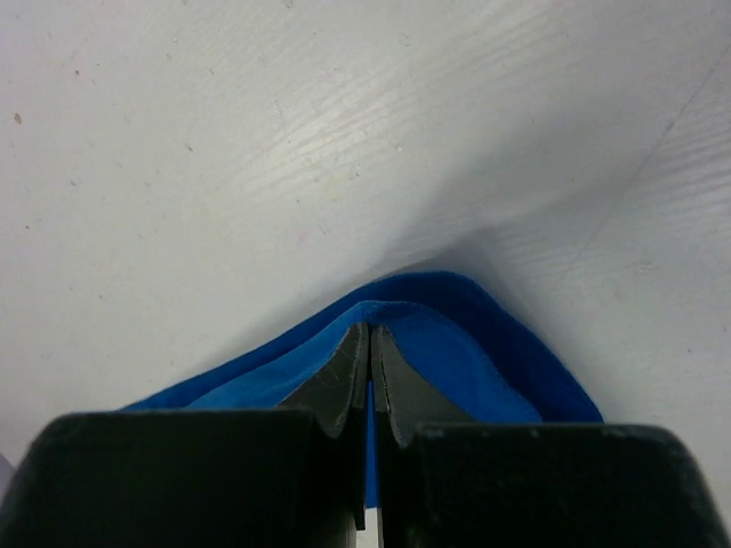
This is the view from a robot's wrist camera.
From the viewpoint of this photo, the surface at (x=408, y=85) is 16.5cm away.
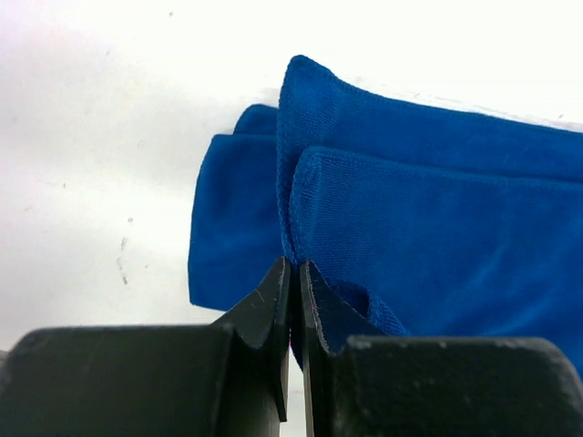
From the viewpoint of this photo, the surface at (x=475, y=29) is 21.4cm away.
